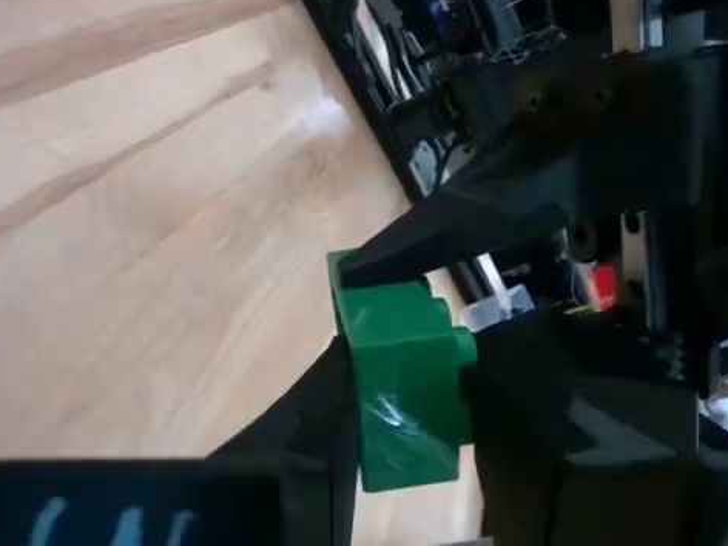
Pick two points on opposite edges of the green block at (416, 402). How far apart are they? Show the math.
Actual span ≈ 4.0 cm
Endpoints: (398, 284), (429, 483)
Span in pixels = √((429 − 398)² + (483 − 284)²) = 201 px
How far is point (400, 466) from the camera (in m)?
0.09
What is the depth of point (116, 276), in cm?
25.2
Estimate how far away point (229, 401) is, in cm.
28.8
